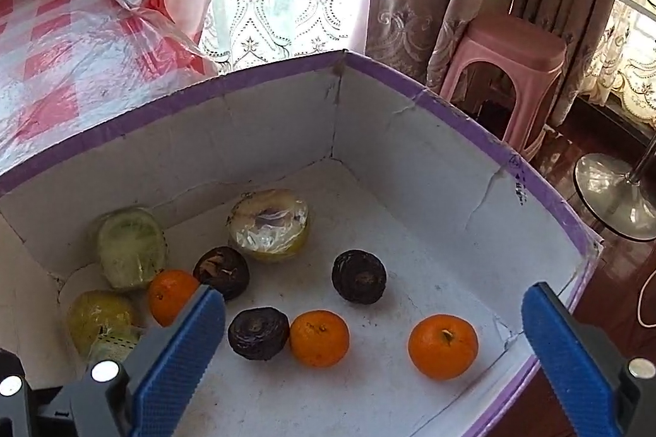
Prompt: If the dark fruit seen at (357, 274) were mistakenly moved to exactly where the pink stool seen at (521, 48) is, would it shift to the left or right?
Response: right

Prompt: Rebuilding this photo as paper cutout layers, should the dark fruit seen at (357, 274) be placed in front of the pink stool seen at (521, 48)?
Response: yes

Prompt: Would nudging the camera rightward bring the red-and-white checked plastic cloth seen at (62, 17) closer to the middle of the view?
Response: no

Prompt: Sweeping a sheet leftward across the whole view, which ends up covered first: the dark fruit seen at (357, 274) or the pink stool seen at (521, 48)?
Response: the pink stool

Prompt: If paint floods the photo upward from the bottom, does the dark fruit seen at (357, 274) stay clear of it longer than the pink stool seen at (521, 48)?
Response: no

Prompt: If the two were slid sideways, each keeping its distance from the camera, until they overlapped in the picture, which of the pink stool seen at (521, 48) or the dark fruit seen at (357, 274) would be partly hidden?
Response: the pink stool

